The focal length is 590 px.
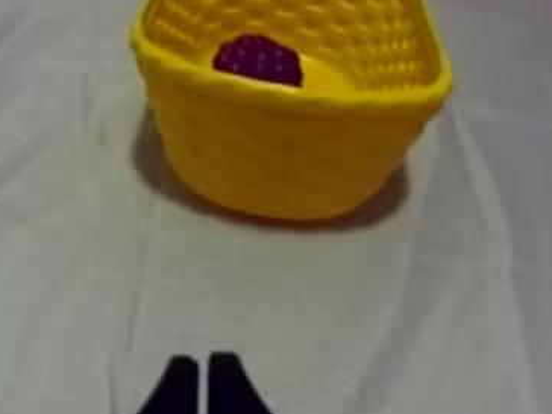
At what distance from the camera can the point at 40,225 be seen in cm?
32.6

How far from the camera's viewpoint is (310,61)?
47.7 cm

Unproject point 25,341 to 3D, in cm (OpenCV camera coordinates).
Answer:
(-12.6, 6.8, 27.2)

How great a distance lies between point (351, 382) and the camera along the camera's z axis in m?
0.289

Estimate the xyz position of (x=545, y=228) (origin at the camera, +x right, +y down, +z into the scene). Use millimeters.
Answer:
(197, 13, 398)

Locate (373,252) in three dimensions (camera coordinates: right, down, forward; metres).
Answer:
(0.059, 0.027, 0.354)

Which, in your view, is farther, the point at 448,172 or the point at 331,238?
the point at 448,172

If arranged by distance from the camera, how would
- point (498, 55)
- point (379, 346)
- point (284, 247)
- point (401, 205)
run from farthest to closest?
point (498, 55) > point (401, 205) > point (284, 247) > point (379, 346)

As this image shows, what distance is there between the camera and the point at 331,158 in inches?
12.14

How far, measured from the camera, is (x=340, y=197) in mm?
342

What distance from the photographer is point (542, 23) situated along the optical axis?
643mm

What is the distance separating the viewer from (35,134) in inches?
14.97

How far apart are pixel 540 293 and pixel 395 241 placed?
104mm

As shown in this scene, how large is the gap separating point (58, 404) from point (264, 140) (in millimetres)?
165

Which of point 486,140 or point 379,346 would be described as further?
point 486,140

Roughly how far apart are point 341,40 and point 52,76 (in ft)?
0.759

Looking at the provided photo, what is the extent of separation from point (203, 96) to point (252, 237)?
0.325ft

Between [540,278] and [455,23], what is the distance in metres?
0.349

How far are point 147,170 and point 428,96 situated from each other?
0.182m

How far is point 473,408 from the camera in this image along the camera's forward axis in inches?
11.35

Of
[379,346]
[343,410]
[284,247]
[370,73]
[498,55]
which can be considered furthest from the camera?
[498,55]

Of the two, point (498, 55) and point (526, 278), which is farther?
point (498, 55)

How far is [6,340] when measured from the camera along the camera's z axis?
27.0 cm
